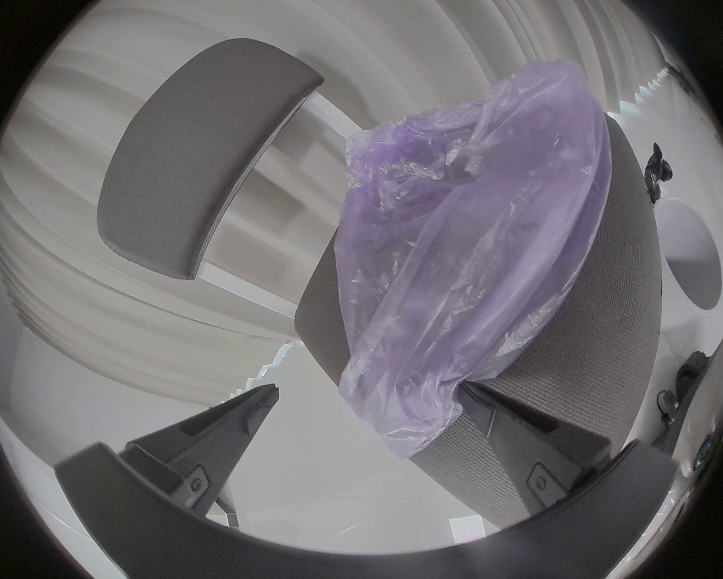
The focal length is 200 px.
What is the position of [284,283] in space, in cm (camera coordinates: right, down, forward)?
(-25.6, -2.3, 63.0)

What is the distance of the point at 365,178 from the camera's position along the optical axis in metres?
0.21

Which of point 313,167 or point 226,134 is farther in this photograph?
point 313,167

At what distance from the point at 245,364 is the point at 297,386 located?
0.45m

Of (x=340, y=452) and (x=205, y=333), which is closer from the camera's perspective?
(x=340, y=452)

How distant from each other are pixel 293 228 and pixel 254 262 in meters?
0.17

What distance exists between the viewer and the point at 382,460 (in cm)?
50.4

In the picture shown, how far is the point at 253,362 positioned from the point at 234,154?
4.161 feet

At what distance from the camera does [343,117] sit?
11.25 inches

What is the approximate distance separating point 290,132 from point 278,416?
1.27 meters

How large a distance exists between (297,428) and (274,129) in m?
1.11

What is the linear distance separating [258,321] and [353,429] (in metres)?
0.58

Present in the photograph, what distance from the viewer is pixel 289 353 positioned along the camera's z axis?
115.6 cm

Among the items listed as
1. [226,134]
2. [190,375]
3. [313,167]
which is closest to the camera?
[226,134]

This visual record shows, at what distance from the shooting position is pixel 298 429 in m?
0.81

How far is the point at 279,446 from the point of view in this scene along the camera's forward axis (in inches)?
33.21

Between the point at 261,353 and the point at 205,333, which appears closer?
the point at 205,333

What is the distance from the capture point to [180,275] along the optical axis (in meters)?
0.20

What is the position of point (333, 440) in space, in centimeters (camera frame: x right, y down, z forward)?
(-10.7, 60.0, 65.8)

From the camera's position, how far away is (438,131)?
0.550 feet

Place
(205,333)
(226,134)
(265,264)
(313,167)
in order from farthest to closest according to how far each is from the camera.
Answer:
(205,333), (265,264), (313,167), (226,134)

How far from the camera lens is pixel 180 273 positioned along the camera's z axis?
19.6 centimetres

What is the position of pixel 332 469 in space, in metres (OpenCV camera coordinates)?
(-0.108, 0.701, 0.592)
